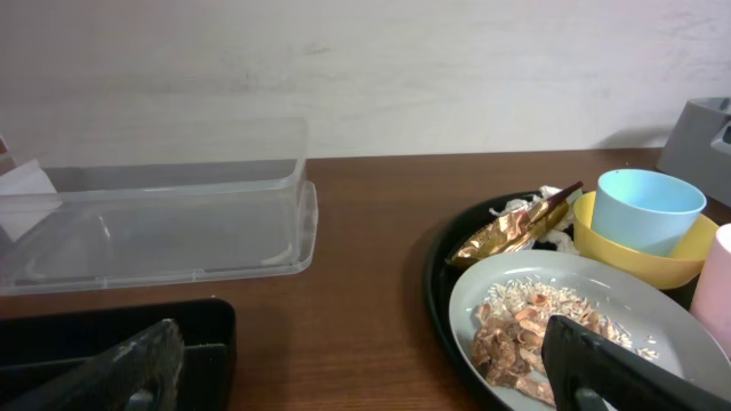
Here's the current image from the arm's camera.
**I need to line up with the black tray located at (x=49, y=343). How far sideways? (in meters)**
Left: 0.243 metres.

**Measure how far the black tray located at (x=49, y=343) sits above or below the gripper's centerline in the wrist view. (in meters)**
Down: 0.145 metres.

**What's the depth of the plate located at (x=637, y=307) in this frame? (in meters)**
0.316 metres.

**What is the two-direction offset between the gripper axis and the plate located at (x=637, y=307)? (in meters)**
Right: 0.234 metres / down: 0.145 metres.

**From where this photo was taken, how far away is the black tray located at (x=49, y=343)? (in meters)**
0.281 metres.

